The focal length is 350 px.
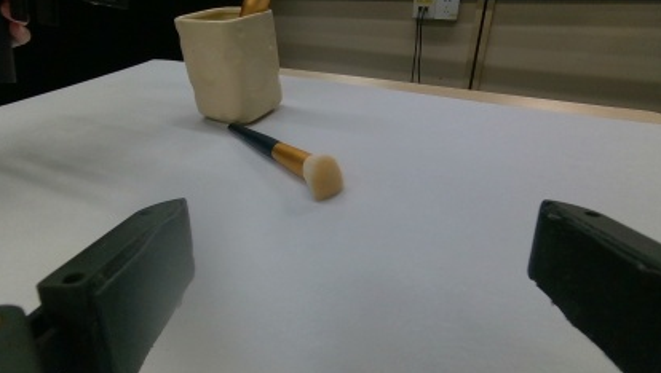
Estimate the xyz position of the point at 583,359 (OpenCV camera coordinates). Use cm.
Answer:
(11.5, 7.9, 15.7)

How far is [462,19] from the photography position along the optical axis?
1.326 m

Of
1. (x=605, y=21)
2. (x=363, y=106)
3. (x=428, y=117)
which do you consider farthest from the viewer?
(x=605, y=21)

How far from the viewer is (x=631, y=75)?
1199 millimetres

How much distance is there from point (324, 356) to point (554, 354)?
4.17 inches

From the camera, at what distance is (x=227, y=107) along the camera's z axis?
1.220 feet

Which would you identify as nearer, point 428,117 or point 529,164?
point 529,164

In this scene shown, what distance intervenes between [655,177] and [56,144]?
1.830 feet

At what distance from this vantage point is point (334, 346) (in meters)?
0.167

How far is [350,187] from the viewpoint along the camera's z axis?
279 mm

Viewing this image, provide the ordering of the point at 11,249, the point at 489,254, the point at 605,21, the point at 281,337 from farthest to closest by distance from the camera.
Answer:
1. the point at 605,21
2. the point at 11,249
3. the point at 489,254
4. the point at 281,337

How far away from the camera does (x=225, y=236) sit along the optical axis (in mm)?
236

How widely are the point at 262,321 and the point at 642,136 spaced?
38.1cm

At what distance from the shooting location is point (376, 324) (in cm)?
17.6

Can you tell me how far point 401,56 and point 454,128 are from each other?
124.6cm

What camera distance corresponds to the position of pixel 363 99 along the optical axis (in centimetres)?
43.6

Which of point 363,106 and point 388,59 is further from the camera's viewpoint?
point 388,59

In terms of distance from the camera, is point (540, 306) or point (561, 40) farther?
point (561, 40)

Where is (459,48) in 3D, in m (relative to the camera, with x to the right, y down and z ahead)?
(0.512, -0.551, 1.382)

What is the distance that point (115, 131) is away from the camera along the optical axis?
390mm

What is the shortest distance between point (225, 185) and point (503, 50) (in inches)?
54.47

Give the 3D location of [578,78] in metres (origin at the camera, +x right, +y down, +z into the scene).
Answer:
(0.910, -0.395, 1.268)

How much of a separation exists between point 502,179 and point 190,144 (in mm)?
293
